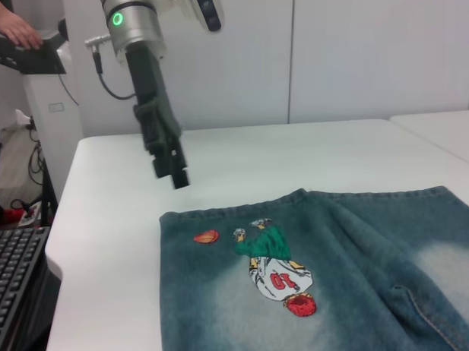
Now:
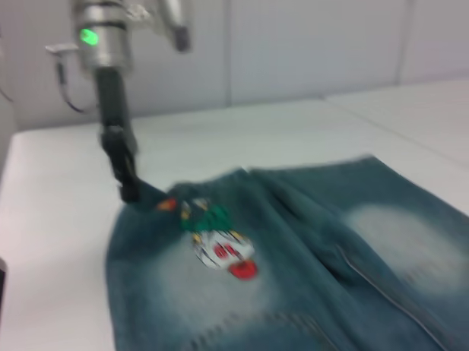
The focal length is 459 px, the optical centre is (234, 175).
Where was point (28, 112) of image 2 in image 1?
[93, 117]
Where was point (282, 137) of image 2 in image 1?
[344, 159]
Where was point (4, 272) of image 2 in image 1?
[60, 280]
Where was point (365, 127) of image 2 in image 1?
[435, 154]
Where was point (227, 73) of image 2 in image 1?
[290, 88]
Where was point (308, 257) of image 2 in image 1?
[373, 299]
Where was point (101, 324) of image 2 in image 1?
[152, 349]
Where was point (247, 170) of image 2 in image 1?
[307, 191]
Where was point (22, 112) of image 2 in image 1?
[87, 116]
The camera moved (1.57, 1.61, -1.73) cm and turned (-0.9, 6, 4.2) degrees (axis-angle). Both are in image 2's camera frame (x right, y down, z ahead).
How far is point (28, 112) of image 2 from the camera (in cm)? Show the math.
Match in image 1: (93, 117)
Lens distortion: small
With the camera's turn undone = (93, 117) rotated by (0.9, -6, -4.2) degrees = (34, 120)
Shift in y = 120 - 112 = 8 px, too small to triangulate
Estimated depth ≈ 83.0 cm
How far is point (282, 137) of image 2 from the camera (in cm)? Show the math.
Match in image 1: (344, 159)
Lens distortion: small
With the camera's turn undone = (344, 159) rotated by (0.9, -6, -4.2) degrees = (293, 146)
Shift in x = 293 - 282 = 11 px
Pixels from centre = 293 - 234 = 59 px
Depth = (focal length × move right - pixels from centre × move ahead) / shift = (459 × 1.57 - 59 × (-1.73)) / 11 = (720.63 - (-102.07)) / 11 = 822.7 / 11 = 74.8 cm
